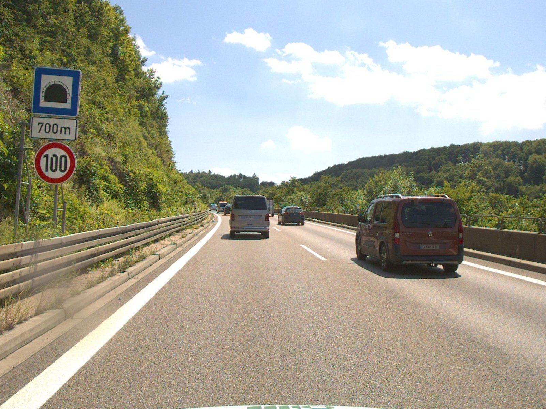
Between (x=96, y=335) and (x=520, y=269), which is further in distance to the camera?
(x=520, y=269)

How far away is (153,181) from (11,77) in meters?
11.1

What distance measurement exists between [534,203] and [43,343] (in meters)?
24.7

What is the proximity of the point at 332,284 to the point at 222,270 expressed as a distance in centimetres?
309

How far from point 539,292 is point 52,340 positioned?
837 centimetres

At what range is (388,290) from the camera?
10.2m

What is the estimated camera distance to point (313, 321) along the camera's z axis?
7.34m

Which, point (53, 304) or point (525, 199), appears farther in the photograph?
point (525, 199)

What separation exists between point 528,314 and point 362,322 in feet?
8.79

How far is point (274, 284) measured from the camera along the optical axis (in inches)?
423

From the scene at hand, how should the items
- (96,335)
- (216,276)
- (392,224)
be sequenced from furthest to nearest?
1. (392,224)
2. (216,276)
3. (96,335)

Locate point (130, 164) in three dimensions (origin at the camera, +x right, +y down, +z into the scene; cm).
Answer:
(-764, -203, 2941)

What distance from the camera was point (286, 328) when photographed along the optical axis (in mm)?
6846

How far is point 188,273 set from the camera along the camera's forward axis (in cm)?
1227

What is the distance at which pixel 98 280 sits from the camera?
9.73 m

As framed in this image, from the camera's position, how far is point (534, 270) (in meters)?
13.7

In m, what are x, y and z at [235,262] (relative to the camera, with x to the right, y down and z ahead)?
(-1.00, 1.48, 14.67)

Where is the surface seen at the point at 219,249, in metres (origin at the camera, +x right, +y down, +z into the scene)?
(-1.82, 1.47, 18.87)

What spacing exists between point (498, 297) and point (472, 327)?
286 cm

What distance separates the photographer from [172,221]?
23.2 m

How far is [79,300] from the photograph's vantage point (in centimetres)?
790

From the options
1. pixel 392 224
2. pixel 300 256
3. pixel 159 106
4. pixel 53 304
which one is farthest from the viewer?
pixel 159 106

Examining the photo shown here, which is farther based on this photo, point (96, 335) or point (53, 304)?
point (53, 304)
